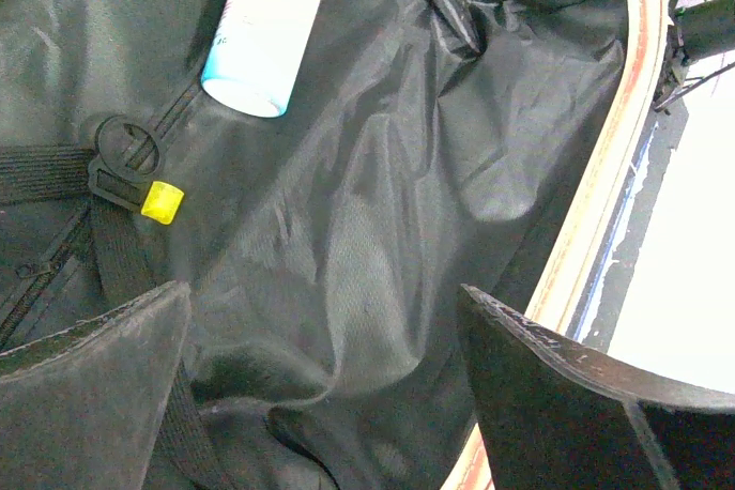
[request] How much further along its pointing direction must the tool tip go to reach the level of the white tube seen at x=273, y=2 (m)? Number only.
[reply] 0.151
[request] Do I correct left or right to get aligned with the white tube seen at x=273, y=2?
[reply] left
